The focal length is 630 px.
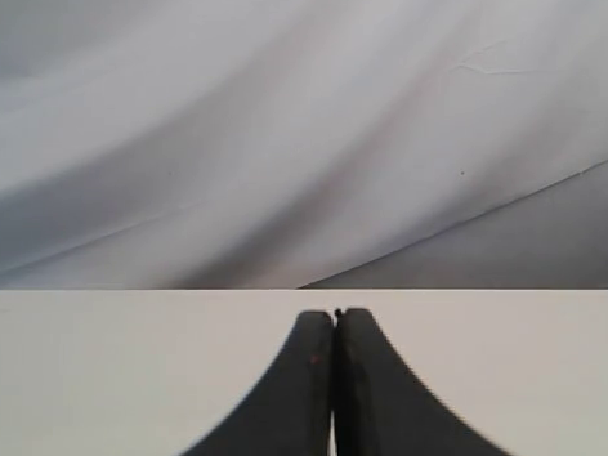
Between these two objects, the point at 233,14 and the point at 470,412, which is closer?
the point at 470,412

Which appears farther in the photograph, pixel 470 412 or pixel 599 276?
pixel 599 276

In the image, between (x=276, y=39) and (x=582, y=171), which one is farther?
(x=582, y=171)

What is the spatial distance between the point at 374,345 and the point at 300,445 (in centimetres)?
3.1

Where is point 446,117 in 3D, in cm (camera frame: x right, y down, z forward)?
(19.4, -15.0, 85.5)

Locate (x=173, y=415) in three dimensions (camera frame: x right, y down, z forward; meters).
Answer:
(-0.101, 0.146, 0.504)

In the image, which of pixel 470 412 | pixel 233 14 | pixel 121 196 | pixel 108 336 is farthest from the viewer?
pixel 121 196

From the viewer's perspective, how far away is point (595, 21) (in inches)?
32.42

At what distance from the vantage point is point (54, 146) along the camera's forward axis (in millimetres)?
818

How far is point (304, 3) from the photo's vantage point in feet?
2.571

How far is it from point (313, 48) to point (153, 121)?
0.736 ft

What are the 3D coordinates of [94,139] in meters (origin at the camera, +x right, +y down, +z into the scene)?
(-0.266, -0.112, 0.819)

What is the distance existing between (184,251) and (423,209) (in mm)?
342

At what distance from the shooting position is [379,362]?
0.095 m

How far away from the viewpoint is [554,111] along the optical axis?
865 millimetres

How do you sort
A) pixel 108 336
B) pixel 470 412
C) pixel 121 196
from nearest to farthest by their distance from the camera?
pixel 470 412, pixel 108 336, pixel 121 196

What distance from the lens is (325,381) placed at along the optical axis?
90 millimetres

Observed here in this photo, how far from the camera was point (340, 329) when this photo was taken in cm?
10.7

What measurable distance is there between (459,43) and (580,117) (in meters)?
0.209

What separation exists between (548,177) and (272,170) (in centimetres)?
39.7

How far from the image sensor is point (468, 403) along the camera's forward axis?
50.2cm

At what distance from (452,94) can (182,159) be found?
1.216 ft

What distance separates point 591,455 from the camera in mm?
441
